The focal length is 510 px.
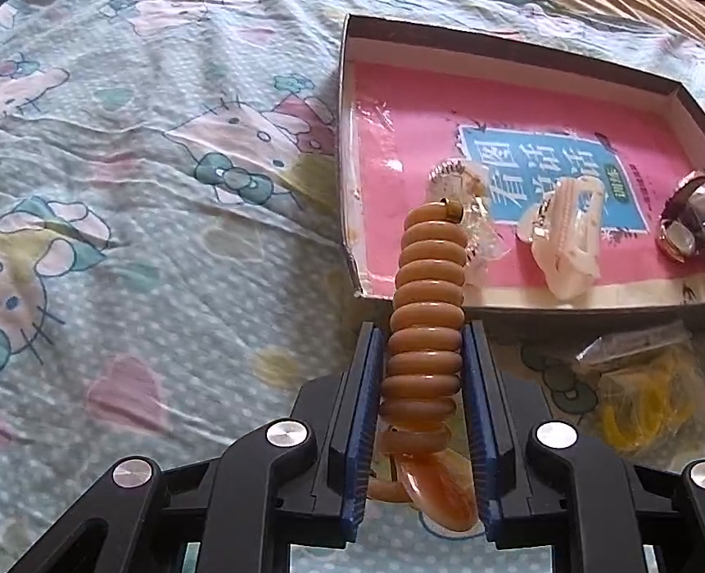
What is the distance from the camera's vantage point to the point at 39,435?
171 millimetres

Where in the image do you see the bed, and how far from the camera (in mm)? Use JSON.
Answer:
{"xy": [9, 187], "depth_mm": 234}

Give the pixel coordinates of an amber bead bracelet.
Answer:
(427,318)

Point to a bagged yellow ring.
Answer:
[645,400]

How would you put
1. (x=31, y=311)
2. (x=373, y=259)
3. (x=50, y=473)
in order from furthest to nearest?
(x=373, y=259), (x=31, y=311), (x=50, y=473)

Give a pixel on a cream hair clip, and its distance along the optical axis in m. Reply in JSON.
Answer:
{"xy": [571, 230], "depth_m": 0.238}

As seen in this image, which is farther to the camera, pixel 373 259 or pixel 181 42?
pixel 181 42

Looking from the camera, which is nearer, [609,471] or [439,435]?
[609,471]

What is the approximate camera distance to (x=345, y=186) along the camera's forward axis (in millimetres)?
262

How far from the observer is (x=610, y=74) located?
1.143 ft

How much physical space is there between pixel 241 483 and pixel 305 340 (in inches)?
5.71

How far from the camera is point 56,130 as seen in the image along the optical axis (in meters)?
0.26

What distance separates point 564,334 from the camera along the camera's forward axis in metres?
0.21

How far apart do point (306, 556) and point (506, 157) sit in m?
0.25

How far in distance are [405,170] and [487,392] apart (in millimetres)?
210

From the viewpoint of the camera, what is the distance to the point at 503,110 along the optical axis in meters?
0.33

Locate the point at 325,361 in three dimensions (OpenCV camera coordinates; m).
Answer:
(-0.012, 0.032, 0.213)

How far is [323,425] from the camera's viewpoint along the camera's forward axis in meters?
0.09

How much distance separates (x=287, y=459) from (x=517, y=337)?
16.4cm

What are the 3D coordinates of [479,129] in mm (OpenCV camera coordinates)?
(83, -103, 314)

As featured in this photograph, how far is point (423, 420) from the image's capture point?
0.355 feet
